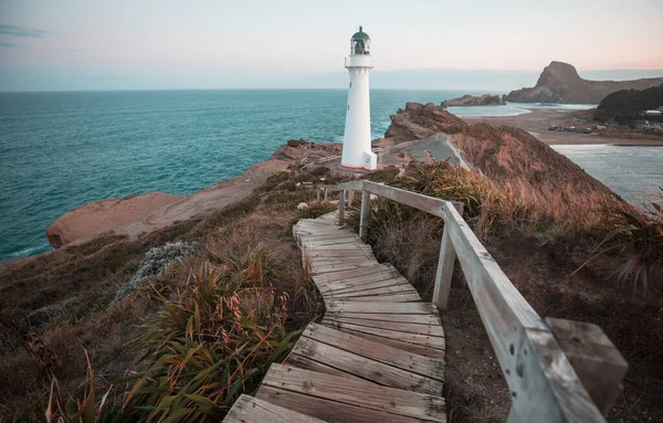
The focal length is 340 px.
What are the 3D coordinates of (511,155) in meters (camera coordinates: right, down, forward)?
(12.05, -3.78, 23.05)

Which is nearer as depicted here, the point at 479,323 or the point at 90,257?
the point at 479,323

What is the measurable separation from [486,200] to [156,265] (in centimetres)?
687

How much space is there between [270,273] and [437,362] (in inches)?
106

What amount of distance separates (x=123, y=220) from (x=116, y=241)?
7.07 meters

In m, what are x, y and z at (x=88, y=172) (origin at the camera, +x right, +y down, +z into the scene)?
(-29.82, -4.76, 42.22)

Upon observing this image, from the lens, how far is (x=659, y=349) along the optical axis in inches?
110

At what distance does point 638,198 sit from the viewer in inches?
429

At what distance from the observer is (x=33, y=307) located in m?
10.5

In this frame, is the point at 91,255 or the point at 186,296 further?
the point at 91,255

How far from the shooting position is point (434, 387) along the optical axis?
2.72 metres

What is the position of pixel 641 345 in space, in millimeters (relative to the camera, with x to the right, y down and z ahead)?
(2604, 1123, 2885)

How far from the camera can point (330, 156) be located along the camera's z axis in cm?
3422

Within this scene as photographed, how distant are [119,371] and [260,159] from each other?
4837cm

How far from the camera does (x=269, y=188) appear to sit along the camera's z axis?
22078 mm

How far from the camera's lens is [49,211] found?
29.9 meters

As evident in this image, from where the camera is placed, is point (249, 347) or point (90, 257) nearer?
point (249, 347)

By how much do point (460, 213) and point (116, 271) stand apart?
1214 cm

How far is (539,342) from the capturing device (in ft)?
3.99

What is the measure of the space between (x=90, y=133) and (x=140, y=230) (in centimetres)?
6978

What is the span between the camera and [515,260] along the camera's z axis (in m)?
4.24

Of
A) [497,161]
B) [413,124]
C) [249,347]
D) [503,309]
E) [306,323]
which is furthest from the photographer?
[413,124]

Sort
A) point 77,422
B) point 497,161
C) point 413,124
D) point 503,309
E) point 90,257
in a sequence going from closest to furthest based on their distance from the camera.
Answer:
point 503,309, point 77,422, point 90,257, point 497,161, point 413,124
